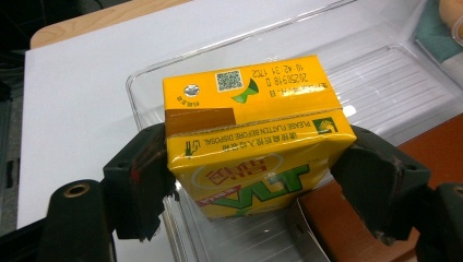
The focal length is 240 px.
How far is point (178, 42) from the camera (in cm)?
27.3
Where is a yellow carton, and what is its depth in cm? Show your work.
Pixel: (259, 133)
Opposite edges: (168, 152), (349, 124)
Apparent size = sqrt((349 - 168)**2 + (152 - 124)**2) = 183 px
True size ~ 5.1 cm
Depth = focal length * true size / apparent size = 240 * 5.1 / 183 = 6.7 cm
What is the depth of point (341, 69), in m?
0.24
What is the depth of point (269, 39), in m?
0.27
